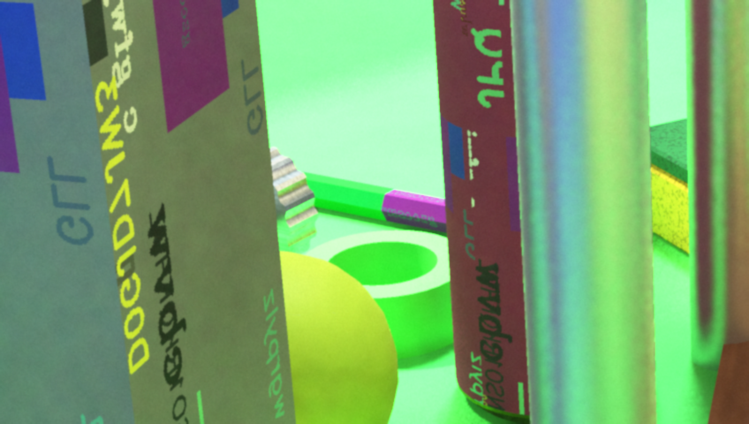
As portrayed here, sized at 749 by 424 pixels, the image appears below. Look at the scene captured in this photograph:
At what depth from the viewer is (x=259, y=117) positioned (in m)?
0.437

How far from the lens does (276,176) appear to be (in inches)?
24.86

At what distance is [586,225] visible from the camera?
0.983 feet

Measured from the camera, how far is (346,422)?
19.33 inches

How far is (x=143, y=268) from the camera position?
15.52 inches

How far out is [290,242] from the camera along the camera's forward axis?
633mm

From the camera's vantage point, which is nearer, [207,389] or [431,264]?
[207,389]

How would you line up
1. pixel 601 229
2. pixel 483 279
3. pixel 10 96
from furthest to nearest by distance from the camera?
pixel 483 279 → pixel 10 96 → pixel 601 229

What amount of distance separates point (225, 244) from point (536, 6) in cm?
15.0

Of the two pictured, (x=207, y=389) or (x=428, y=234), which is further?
(x=428, y=234)

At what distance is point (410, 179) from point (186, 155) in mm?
310

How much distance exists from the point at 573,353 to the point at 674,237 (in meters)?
0.337

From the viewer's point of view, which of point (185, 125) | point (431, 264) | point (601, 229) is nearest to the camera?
point (601, 229)

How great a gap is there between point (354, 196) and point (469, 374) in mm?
148

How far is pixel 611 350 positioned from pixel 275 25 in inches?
23.89

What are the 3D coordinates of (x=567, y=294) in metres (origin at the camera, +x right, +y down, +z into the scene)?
(0.028, 0.012, 0.305)

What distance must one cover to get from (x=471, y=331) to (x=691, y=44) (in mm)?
92

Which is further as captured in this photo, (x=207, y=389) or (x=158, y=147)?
(x=207, y=389)

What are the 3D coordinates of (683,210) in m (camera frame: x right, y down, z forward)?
(0.093, 0.000, 0.630)

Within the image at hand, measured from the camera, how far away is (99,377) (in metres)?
0.395

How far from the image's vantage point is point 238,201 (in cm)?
43.0

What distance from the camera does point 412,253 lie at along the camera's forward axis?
61.2cm

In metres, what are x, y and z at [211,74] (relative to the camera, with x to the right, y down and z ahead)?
(-0.032, -0.027, 0.415)
